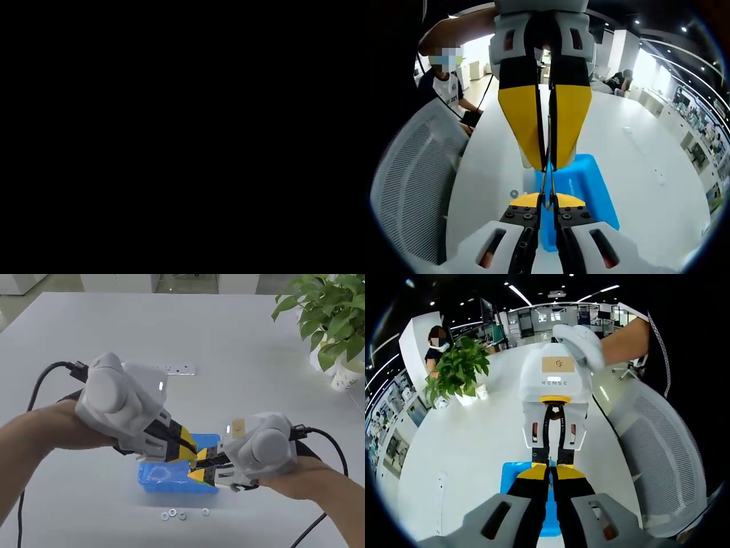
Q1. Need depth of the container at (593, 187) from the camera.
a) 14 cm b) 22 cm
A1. b

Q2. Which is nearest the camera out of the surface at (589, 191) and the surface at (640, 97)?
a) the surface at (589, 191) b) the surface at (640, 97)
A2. a

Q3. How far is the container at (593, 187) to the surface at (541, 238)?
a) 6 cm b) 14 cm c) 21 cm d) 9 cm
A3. b

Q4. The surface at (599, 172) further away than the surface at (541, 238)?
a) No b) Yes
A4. b

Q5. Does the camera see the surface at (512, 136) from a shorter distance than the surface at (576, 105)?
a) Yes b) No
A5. b

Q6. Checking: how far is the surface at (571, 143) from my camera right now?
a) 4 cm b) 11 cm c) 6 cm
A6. c

